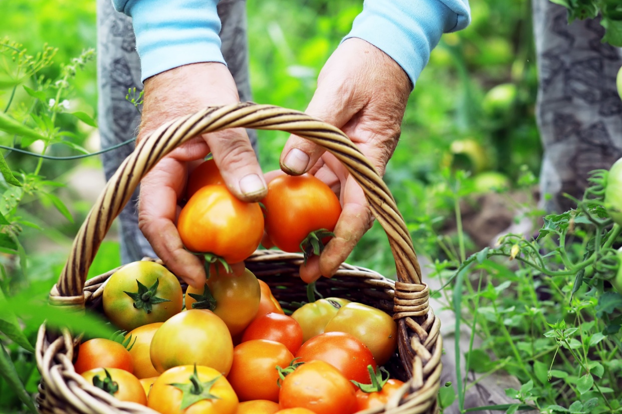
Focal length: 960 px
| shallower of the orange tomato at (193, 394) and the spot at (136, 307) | orange tomato at (193, 394) |
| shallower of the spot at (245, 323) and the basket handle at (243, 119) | basket handle at (243, 119) |
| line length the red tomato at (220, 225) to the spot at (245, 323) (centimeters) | 13.0 |
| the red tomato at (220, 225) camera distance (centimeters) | 77.7 |
